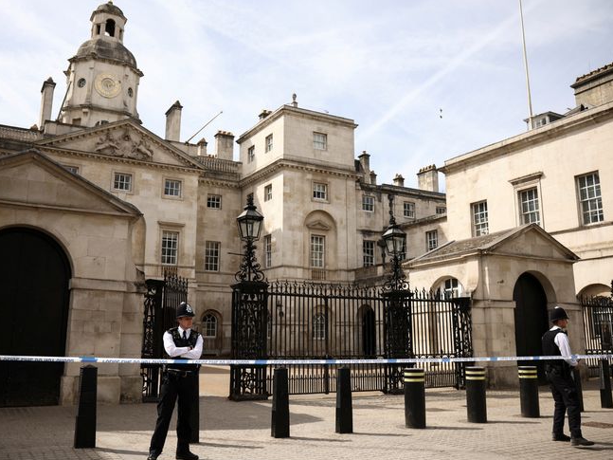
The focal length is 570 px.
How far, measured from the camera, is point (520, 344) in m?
17.2

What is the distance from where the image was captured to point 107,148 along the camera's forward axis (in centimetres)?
3599

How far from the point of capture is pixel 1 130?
3557cm

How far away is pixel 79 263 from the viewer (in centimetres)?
1202

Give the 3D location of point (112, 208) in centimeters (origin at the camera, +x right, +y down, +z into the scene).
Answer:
(-433, -49, 1255)

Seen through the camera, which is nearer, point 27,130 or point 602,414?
point 602,414

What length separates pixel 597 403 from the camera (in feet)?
44.5

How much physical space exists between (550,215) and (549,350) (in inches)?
789

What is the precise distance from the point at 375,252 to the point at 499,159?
560 inches

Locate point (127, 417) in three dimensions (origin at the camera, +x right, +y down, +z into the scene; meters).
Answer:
(-3.25, 3.40, 10.27)

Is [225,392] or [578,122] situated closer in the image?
[225,392]

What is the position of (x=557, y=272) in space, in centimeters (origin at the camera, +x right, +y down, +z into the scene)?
(779, 132, 1809)

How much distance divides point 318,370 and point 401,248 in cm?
468

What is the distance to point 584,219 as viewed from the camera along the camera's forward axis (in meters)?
26.0

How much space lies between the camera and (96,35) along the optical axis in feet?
156

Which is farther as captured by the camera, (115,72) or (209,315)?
(115,72)

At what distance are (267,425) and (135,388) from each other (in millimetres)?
4042

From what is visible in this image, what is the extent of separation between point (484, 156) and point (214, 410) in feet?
76.6

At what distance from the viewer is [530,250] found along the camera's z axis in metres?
17.7

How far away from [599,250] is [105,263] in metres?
21.0

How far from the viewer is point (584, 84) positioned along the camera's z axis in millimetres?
30935

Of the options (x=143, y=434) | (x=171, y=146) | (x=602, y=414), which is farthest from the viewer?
(x=171, y=146)

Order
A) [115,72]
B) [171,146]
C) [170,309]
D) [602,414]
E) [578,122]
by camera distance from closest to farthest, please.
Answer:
[602,414]
[170,309]
[578,122]
[171,146]
[115,72]
